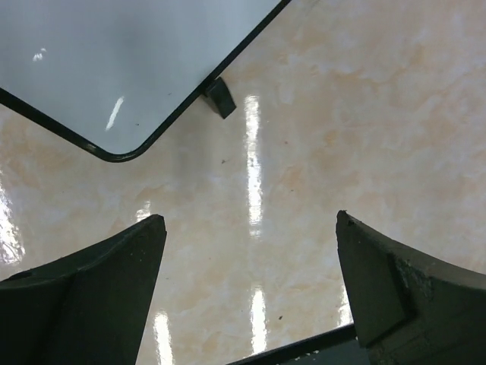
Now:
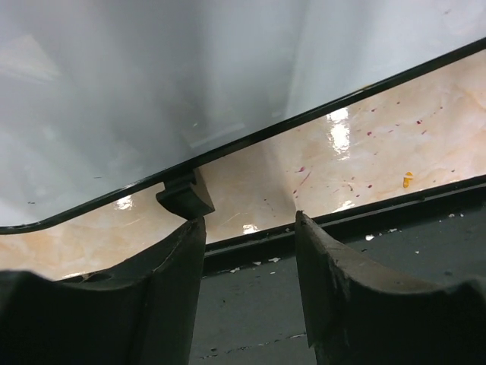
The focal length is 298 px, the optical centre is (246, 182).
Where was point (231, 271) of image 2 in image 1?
[295, 359]
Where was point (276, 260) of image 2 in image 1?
[316, 352]
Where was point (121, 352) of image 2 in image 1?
on the gripper
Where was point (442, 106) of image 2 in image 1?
hidden
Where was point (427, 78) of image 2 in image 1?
hidden
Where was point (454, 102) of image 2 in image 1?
hidden
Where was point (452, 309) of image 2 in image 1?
on the gripper
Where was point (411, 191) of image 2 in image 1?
hidden
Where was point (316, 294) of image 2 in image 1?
on the gripper
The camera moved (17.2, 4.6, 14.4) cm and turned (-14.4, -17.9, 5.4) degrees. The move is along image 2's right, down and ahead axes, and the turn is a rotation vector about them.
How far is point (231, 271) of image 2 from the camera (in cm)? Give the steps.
In image 1: (295, 359)
Lens distortion: small
Without the rotation = (295, 359) rotated by (14.4, 17.9, -5.4) degrees = (402, 273)
Parallax in x = 402 − 231 = 171 px
Pixels from centre = 402 − 246 = 156 px
Depth = (focal length × move right − pixels from centre × move ahead) / parallax = (298 × 17.2 − 156 × 14.4) / 171 = (5125.6 − 2246.4) / 171 = 2879.2 / 171 = 16.8 cm
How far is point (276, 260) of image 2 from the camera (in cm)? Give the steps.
In image 1: (316, 352)
Lens distortion: small
Without the rotation = (316, 352) rotated by (14.4, 17.9, -5.4) degrees = (425, 267)
Parallax in x = 425 − 276 = 149 px
Pixels from centre = 425 − 246 = 179 px
Depth = (focal length × move right − pixels from centre × move ahead) / parallax = (298 × 17.2 − 179 × 14.4) / 149 = (5125.6 − 2577.6) / 149 = 2548 / 149 = 17.1 cm
